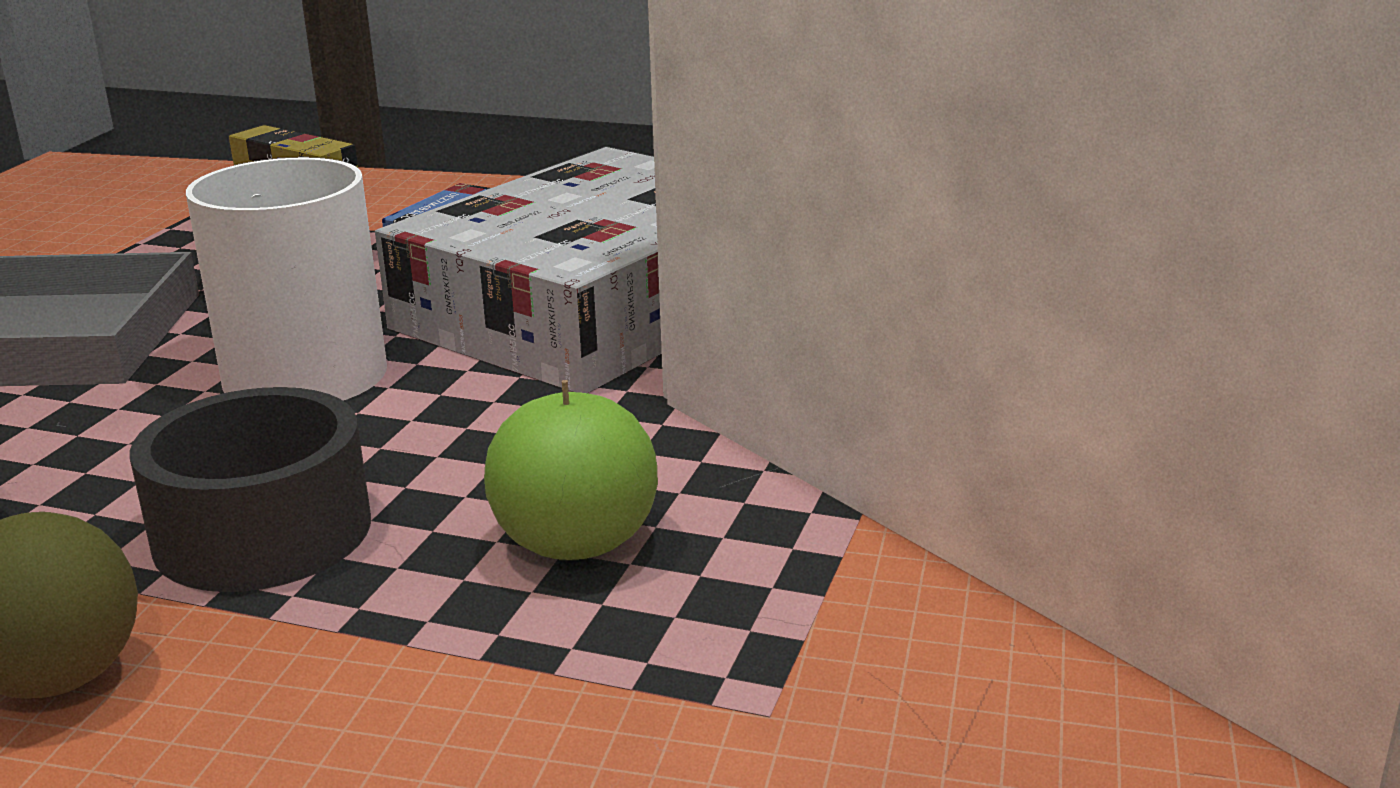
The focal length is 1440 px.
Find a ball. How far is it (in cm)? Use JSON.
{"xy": [60, 603], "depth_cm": 49.3}
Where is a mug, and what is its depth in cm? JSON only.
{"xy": [289, 275], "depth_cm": 70.2}
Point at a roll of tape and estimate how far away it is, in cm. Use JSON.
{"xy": [258, 510], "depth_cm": 57.0}
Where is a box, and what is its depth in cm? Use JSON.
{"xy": [536, 272], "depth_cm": 73.2}
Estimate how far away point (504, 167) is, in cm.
360.5
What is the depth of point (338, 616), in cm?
56.6
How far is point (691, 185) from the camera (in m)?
0.657
